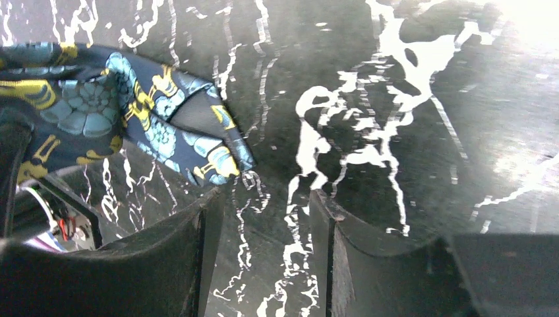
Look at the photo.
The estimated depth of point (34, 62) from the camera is 17.4 cm.
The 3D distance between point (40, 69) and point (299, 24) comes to 16.2 cm.
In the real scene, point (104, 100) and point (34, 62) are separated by 4.2 cm, point to point.
